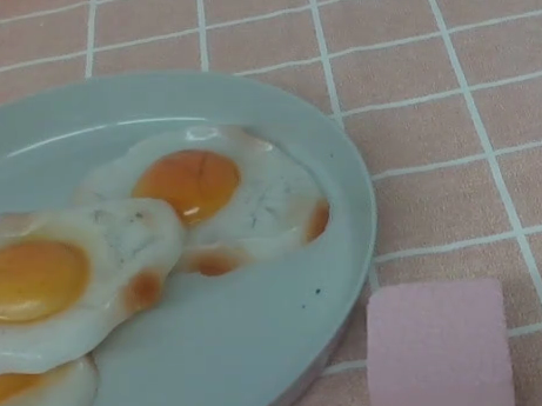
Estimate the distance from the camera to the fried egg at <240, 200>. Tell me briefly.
Close to 34.7 cm.

